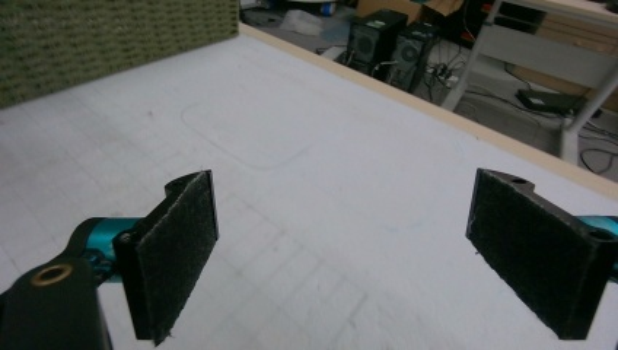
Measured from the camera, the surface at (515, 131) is 1607 mm away.
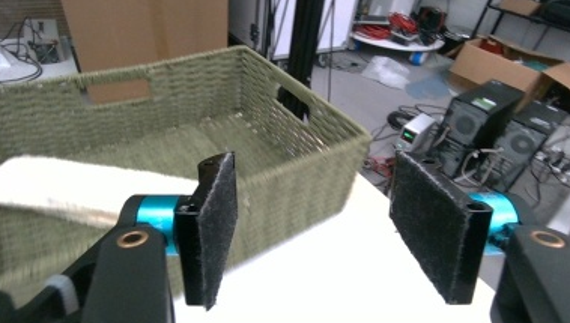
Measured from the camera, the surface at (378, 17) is 2657 mm away.
